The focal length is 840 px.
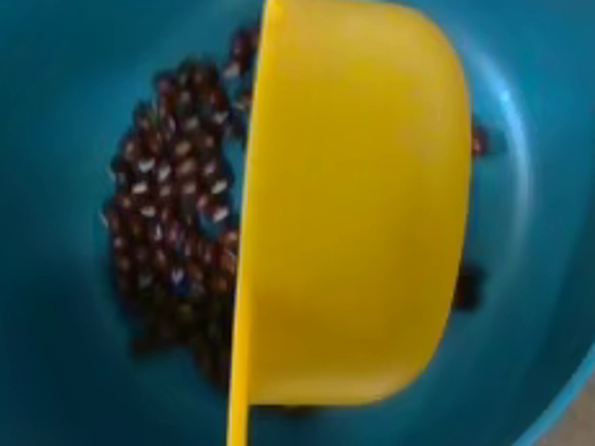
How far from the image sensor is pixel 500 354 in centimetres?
19.6

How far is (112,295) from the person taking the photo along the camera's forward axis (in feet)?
0.771

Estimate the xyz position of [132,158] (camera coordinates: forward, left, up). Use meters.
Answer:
(0.244, 0.048, 0.018)

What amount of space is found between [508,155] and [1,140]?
0.433ft

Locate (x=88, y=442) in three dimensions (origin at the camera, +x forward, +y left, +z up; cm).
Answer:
(19.6, 5.1, -5.3)

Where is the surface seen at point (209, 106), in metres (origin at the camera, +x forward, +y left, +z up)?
(0.241, 0.025, 0.032)

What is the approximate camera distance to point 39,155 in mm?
231

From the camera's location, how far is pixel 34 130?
0.230m

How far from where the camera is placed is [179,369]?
0.750ft

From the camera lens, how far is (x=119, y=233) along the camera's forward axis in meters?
0.238

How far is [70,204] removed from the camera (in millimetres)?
238

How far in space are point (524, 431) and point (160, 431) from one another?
10.1 cm

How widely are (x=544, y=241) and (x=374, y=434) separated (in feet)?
0.205

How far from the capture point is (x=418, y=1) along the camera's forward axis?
0.225 meters

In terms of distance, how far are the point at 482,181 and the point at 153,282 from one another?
9.3 cm

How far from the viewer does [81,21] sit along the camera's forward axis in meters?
0.230

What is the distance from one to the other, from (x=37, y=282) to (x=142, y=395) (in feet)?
0.137
